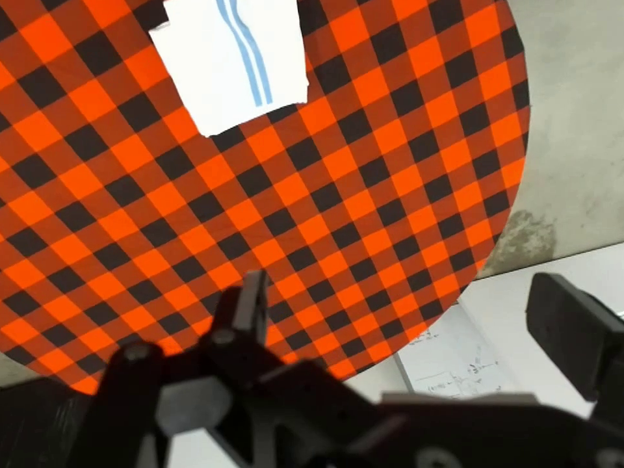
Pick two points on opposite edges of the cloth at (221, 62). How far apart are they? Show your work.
True size ≈ 16.6 cm
Endpoints: (167, 71), (303, 49)
Size in pixels = √((303 − 167)² + (71 − 49)²) = 138 px
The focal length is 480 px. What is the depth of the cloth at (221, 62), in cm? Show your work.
Depth = focal length × true size ÷ size in pixels = 480 × 16.6 ÷ 138 = 57.7 cm
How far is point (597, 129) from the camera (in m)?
1.621
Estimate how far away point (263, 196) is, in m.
0.704
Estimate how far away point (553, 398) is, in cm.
149.1
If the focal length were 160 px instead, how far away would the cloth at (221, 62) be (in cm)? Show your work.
Depth = focal length × true size ÷ size in pixels = 160 × 16.6 ÷ 138 = 19.2 cm
